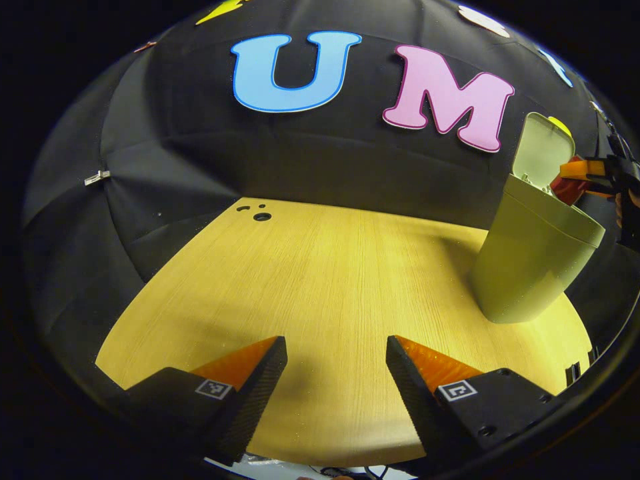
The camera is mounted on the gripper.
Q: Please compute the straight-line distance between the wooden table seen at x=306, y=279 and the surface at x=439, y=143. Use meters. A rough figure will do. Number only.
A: 0.52
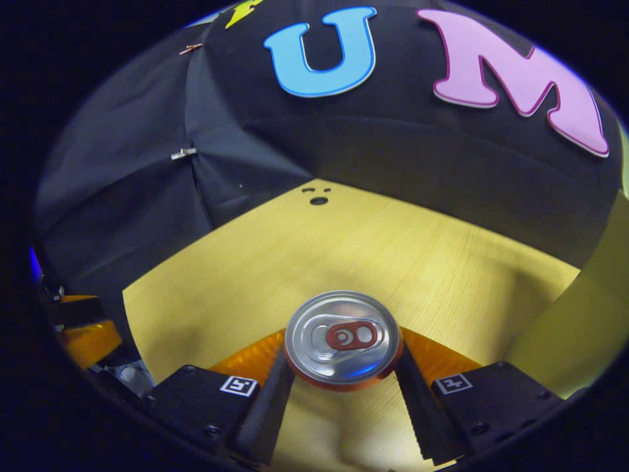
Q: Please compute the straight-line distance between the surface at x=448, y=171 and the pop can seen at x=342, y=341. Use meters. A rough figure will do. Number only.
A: 0.44
